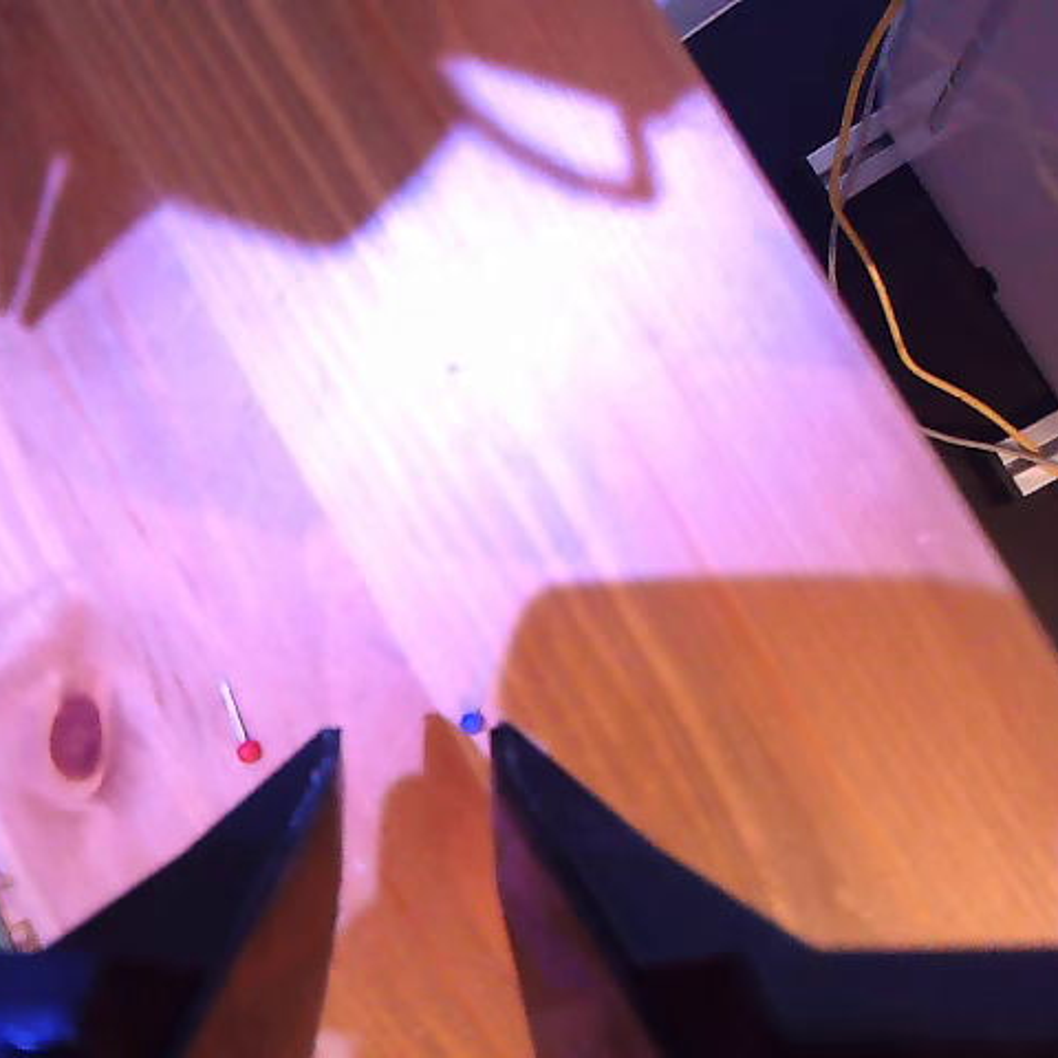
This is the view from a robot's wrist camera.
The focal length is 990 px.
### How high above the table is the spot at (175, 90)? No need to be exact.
Its height is 0cm.

